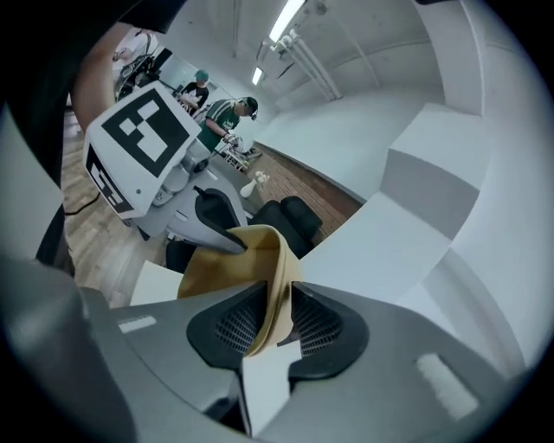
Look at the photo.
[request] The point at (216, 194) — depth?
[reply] Maybe 14.6 centimetres.
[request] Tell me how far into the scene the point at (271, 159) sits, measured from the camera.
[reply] 243.0 centimetres, roughly.
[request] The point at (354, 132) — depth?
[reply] That's 96.9 centimetres.
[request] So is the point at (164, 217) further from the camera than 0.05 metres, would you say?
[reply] yep
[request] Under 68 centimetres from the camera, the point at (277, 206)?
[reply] nope
